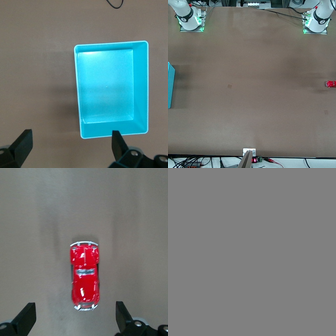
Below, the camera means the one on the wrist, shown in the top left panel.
need distance the box at 141,87 to pixel 131,84
Around 6.0cm
distance camera pixel 63,88
Around 54.4cm
What's the distance from my viewpoint to the box at 141,87?
Around 49.7cm
Depth of pixel 104,147 from the viewer?
Around 58.3cm
